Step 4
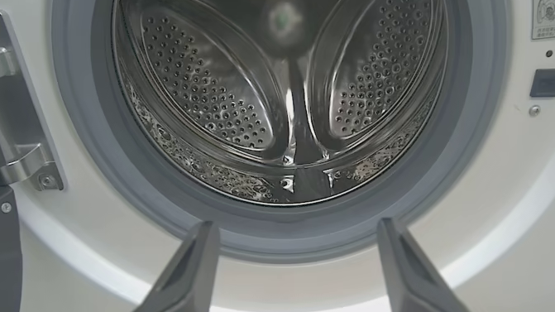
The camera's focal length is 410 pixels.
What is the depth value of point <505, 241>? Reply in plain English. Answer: Somewhere near 32.3cm.
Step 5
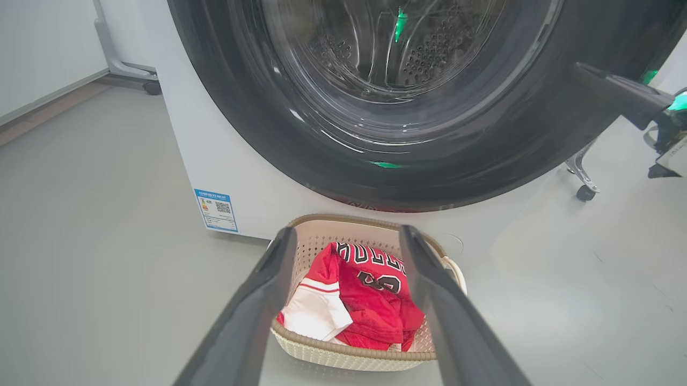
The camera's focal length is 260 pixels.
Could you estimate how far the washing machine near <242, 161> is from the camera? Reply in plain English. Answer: 41.4cm or so.
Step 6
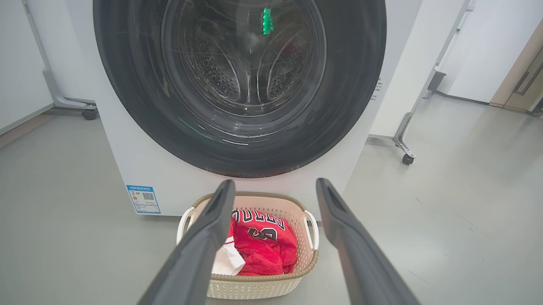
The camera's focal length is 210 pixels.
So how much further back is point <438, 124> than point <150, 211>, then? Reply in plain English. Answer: Roughly 110.5cm.
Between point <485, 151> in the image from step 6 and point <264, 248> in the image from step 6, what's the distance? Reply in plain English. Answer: Around 168.4cm.
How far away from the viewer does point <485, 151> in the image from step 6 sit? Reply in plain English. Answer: That's 134.1cm.
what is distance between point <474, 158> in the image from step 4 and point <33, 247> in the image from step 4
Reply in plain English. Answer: approx 36.9cm
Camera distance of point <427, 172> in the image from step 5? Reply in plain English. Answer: The depth is 34.5cm.
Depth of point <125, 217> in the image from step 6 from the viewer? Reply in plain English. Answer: Somewhere near 57.2cm.
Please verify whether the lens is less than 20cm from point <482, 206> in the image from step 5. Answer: No
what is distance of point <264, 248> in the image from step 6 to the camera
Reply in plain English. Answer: The camera is 46.2cm from point <264, 248> in the image from step 6.
